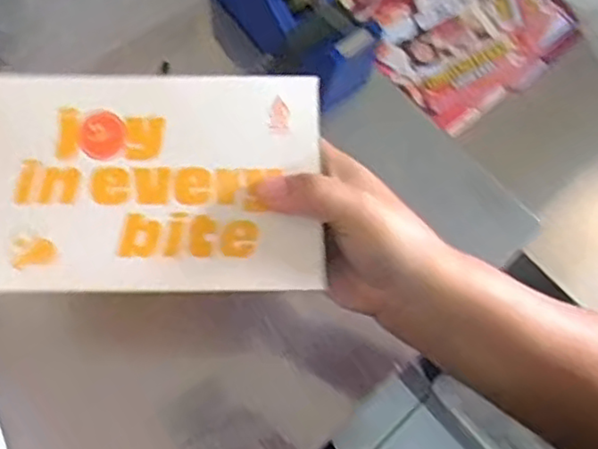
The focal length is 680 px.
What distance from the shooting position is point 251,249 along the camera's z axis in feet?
1.144

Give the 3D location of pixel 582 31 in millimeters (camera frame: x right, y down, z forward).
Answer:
(270, -189, 689)

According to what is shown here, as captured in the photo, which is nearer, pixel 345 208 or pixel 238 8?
pixel 345 208

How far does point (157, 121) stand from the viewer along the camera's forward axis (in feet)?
1.111

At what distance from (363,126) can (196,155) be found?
30.7cm

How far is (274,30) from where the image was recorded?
0.552m

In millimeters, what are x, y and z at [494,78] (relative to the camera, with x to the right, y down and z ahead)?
(174, -134, 638)

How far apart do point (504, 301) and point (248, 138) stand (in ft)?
0.513

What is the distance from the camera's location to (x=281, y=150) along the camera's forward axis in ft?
1.154

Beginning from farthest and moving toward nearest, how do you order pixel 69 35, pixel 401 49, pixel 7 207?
1. pixel 401 49
2. pixel 69 35
3. pixel 7 207

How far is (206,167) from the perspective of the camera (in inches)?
13.61

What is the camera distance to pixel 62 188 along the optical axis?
0.327m

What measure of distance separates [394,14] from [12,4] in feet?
1.158

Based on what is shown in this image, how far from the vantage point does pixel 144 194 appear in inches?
13.28

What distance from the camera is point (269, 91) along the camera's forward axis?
1.145ft

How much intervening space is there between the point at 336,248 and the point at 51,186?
0.149 meters

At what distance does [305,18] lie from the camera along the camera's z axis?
1.742 feet

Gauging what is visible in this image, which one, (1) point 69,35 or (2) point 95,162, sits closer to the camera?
(2) point 95,162

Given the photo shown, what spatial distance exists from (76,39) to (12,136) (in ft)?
0.942

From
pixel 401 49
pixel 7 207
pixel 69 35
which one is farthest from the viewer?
pixel 401 49

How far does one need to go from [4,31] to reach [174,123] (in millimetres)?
312

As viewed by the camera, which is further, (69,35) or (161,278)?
(69,35)

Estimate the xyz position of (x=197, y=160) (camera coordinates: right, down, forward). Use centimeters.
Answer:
(-5.2, -3.3, 34.5)
